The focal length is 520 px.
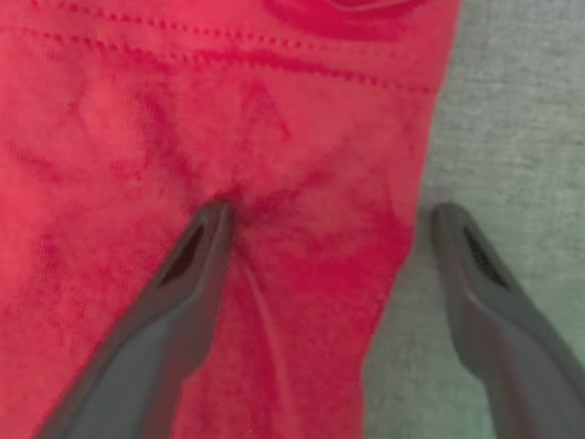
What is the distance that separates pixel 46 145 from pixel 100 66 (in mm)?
22

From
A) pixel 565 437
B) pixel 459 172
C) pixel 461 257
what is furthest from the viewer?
pixel 459 172

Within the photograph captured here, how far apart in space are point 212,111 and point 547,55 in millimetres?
77

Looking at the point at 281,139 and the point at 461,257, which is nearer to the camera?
the point at 461,257

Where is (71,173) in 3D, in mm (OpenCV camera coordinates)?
(-52, -11, 122)

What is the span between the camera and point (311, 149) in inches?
4.49

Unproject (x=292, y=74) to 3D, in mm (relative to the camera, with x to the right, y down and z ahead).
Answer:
(0, -33, 116)

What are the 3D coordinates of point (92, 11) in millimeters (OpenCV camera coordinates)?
(-45, -47, 115)

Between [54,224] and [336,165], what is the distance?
6.8cm

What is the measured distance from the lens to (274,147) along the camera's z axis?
0.380 feet

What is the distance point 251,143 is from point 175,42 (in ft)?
0.10

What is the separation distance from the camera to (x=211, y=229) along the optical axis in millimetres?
108

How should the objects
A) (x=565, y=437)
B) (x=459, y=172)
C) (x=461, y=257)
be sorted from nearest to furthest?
(x=565, y=437)
(x=461, y=257)
(x=459, y=172)

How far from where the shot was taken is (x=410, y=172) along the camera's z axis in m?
0.12

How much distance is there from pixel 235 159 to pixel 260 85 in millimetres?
18

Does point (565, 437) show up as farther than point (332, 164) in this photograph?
No

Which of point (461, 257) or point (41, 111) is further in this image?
point (41, 111)

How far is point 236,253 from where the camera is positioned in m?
0.12

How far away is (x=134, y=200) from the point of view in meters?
0.12

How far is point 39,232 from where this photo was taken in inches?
4.84

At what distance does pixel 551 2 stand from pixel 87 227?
117 mm

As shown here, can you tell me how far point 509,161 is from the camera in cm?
11.0

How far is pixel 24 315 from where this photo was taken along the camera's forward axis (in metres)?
0.12
